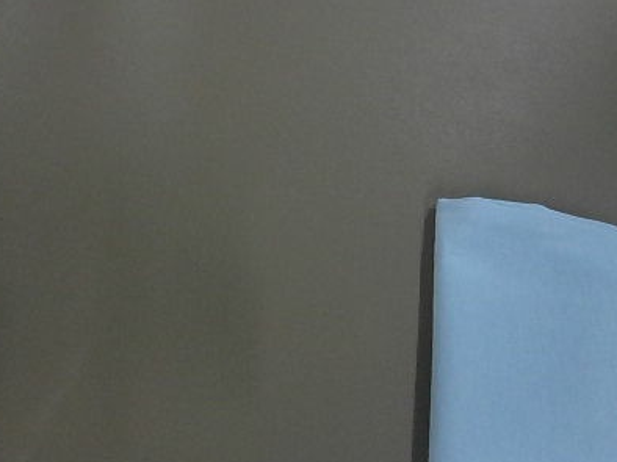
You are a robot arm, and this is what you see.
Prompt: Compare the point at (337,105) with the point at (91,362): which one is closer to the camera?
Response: The point at (91,362)

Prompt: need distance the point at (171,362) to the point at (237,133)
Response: 0.095 m

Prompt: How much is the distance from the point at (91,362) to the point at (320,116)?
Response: 0.134 m

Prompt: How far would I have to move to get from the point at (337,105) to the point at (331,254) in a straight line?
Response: 0.067 m

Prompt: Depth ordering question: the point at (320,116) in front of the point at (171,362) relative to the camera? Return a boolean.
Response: False

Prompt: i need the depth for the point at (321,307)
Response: 0.278 m

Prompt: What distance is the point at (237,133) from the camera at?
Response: 0.295 m

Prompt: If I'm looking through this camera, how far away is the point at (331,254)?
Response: 0.286 m

